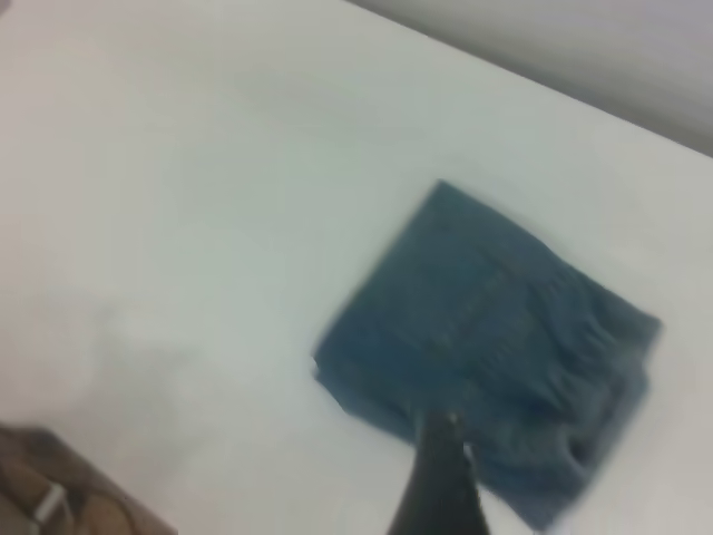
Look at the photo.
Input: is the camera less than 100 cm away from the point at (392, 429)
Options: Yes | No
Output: Yes
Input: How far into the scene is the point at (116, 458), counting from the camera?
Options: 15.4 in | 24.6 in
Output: 24.6 in
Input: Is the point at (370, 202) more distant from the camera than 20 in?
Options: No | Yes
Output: Yes
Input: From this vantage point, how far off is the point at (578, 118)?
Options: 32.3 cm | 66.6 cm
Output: 66.6 cm
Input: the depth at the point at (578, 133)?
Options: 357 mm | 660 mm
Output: 660 mm
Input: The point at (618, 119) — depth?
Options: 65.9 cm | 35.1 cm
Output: 65.9 cm
